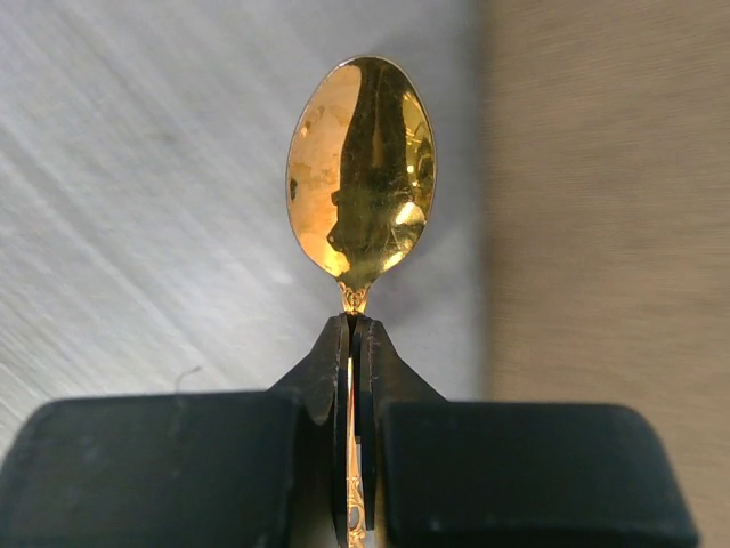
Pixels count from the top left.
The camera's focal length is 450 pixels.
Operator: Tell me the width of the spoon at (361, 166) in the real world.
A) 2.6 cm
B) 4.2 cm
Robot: B) 4.2 cm
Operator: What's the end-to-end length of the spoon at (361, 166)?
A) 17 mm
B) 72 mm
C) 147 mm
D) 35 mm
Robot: B) 72 mm
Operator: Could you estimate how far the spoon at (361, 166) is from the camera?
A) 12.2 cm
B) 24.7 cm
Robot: A) 12.2 cm
